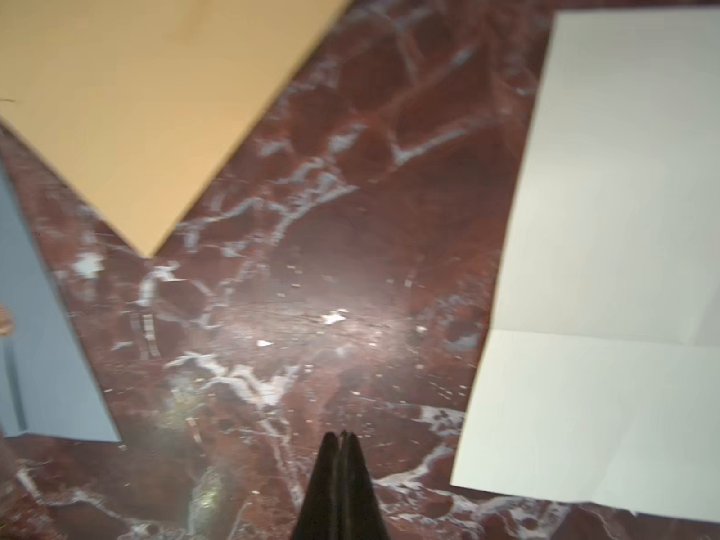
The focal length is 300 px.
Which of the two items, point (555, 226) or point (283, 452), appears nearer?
point (555, 226)

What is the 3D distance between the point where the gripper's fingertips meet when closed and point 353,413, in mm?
122

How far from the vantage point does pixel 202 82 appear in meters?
0.138

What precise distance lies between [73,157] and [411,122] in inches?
7.10

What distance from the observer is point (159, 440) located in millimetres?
235

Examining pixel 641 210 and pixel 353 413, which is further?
pixel 353 413

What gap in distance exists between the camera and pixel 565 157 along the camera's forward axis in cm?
14.4

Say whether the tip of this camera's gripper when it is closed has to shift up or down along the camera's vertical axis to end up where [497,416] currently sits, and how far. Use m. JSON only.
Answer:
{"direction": "down", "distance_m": 0.036}

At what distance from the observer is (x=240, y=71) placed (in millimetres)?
136

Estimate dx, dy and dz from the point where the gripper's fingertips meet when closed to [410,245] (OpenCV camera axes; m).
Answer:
(0.033, -0.063, 0.068)

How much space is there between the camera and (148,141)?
0.149m

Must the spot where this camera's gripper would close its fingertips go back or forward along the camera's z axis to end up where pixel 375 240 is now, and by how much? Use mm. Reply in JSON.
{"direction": "forward", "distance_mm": 68}

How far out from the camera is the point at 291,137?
0.480 feet

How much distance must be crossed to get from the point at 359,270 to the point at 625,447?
197 millimetres

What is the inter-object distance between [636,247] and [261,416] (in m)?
0.239

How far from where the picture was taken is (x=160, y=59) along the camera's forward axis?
0.445 ft

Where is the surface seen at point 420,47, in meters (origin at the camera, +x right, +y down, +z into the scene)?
(0.025, -0.088, 0.131)

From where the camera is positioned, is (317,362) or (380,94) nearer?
(380,94)

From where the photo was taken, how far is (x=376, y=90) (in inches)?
5.41

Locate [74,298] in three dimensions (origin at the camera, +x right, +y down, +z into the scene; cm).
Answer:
(-19.2, 1.8, 18.9)

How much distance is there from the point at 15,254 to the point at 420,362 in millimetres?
267

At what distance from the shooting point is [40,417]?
0.235 meters

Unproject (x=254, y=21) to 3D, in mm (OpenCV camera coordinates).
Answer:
(-46, -100, 129)

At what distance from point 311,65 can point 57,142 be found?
0.144 meters

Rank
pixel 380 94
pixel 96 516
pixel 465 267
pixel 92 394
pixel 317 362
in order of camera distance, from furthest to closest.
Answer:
pixel 96 516
pixel 92 394
pixel 317 362
pixel 465 267
pixel 380 94

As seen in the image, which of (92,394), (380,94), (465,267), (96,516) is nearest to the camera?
(380,94)

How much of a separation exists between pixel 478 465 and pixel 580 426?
0.222ft
